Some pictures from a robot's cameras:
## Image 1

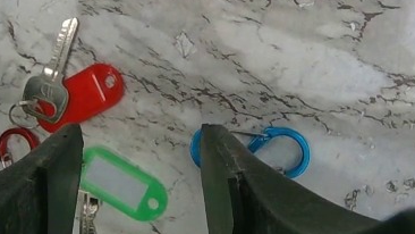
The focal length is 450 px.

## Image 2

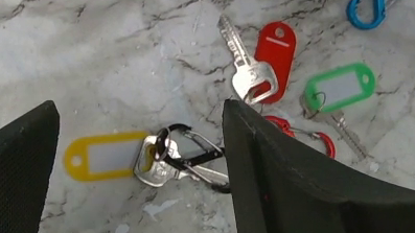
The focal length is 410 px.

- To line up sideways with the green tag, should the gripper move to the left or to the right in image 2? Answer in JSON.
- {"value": "right"}
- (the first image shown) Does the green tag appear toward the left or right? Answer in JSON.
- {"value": "left"}
